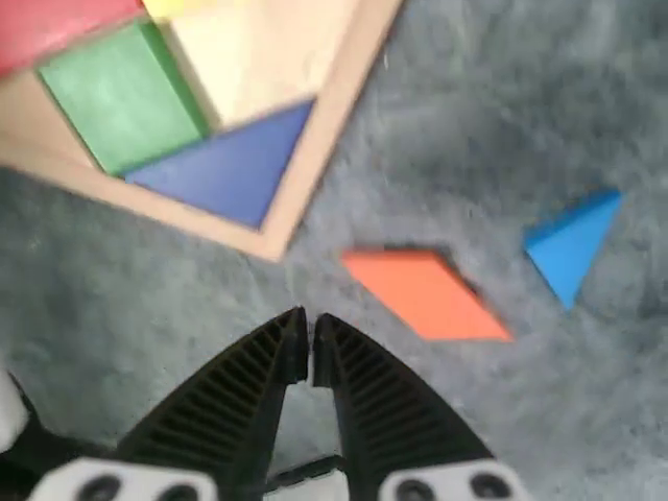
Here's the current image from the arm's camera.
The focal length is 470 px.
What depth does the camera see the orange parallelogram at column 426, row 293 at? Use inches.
From the viewpoint of this photo, the orange parallelogram at column 426, row 293 is 6.8 inches away.
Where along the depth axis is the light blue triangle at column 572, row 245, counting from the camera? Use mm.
The light blue triangle at column 572, row 245 appears at a camera distance of 163 millimetres.
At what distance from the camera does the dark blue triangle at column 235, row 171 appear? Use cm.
The dark blue triangle at column 235, row 171 has a depth from the camera of 15.2 centimetres.
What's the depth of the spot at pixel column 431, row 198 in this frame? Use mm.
The distance from the camera to the spot at pixel column 431, row 198 is 164 millimetres.
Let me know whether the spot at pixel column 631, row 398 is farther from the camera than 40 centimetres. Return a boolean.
false
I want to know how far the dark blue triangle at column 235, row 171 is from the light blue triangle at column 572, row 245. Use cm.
The segment joining the dark blue triangle at column 235, row 171 and the light blue triangle at column 572, row 245 has a length of 11.7 centimetres.
